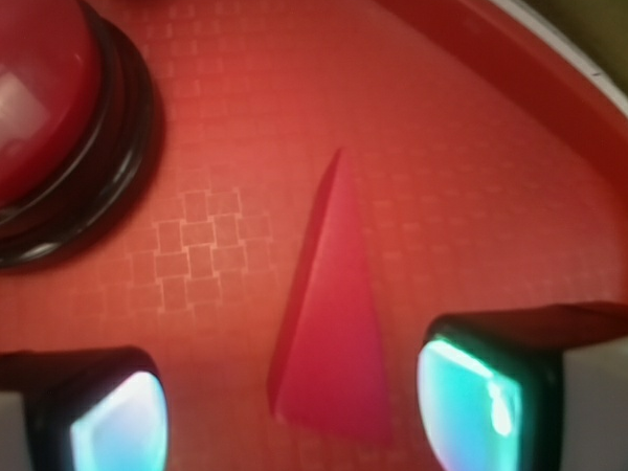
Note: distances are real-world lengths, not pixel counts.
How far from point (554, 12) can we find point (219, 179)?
0.558 ft

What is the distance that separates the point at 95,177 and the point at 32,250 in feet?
0.09

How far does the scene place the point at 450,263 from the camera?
0.12 m

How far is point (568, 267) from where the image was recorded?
0.406 feet

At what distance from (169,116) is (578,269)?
15.7 cm

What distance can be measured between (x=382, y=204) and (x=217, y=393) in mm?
81

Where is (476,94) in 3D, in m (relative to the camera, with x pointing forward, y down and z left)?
(0.134, -0.055, -0.063)

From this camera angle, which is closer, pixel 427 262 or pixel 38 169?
pixel 38 169

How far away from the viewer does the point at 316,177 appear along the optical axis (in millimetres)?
120

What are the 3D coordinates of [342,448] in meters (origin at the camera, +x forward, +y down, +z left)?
(0.102, 0.065, -0.009)

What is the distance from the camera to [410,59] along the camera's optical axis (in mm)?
134

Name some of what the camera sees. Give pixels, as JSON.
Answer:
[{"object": "block", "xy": [333, 313]}]

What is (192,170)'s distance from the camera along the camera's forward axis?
0.375 ft

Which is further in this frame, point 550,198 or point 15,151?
point 550,198

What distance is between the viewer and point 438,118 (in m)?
0.13

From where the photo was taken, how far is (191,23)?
12.5cm

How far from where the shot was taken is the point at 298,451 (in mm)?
100
